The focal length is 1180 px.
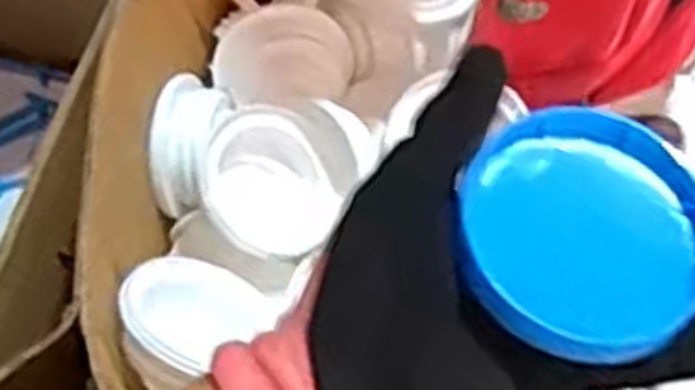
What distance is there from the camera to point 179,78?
0.610 meters

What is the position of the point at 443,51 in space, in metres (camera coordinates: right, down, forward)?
(0.053, -0.080, 0.652)

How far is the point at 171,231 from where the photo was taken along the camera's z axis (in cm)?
60.8

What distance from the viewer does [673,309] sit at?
365 mm

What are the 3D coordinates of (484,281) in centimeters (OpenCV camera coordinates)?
(4.1, 2.6, 36.1)

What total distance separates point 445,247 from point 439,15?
303mm

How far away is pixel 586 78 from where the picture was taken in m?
0.568

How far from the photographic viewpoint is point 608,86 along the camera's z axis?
565mm

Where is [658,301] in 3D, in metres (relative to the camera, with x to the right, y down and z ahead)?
(0.096, 0.033, 0.366)

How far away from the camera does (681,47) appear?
1.846ft

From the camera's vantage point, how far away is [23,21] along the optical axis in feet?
4.213

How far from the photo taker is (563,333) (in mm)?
360

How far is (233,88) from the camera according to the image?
62.5 cm
